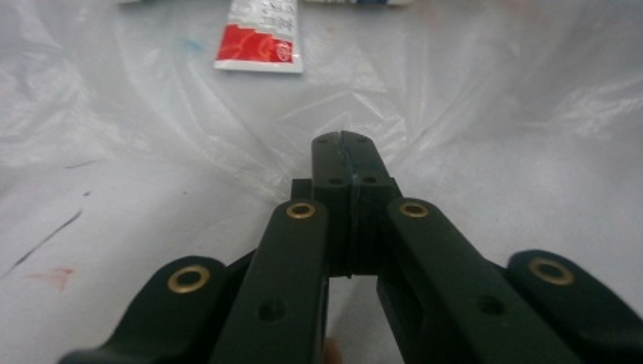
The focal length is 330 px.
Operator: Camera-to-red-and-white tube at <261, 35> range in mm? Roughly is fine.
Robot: 129
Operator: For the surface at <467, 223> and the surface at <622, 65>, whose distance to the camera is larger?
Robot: surface at <622, 65>
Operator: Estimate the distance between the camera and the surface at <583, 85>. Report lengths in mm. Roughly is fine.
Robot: 136
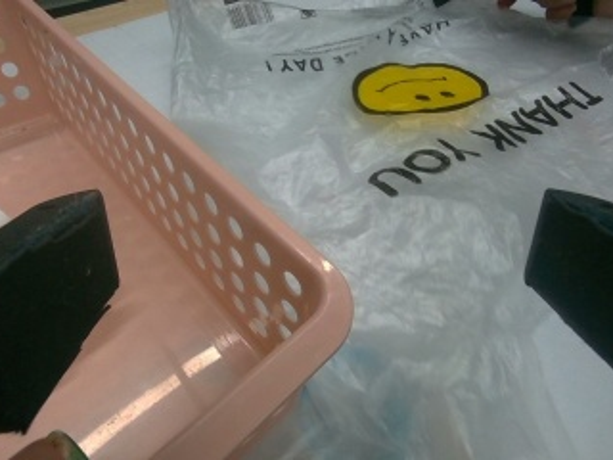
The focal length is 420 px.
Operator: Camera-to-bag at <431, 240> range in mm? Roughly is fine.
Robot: 236
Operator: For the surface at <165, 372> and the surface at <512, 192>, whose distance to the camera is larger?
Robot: surface at <512, 192>
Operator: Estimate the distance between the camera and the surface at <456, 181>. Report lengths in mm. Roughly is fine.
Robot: 269
